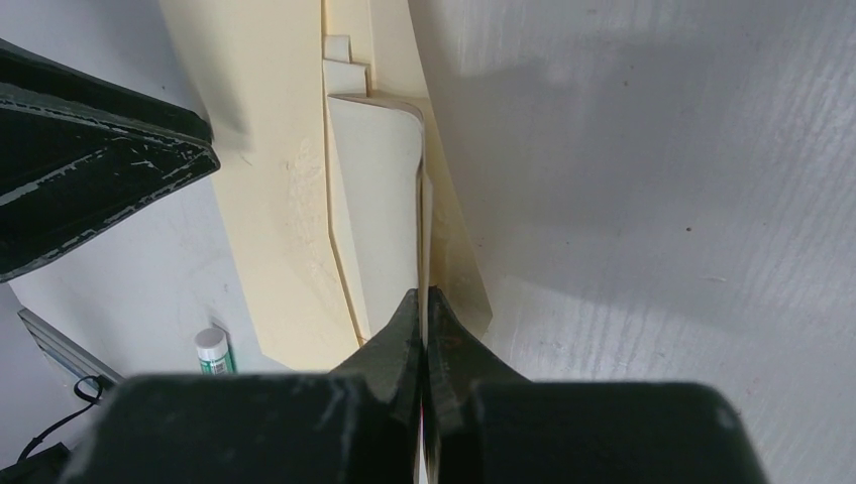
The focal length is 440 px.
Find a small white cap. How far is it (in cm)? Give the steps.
Position in the image: (212, 343)
Edges: (211, 328), (211, 360)
Size in pixels = 360 − 328 = 32 px
Actual size ≈ 2.2 cm
Depth = focal length × actual size / size in pixels = 440 × 2.2 / 32 = 30.3 cm
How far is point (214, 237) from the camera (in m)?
0.251
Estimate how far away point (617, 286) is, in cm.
13.8
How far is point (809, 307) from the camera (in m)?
0.113
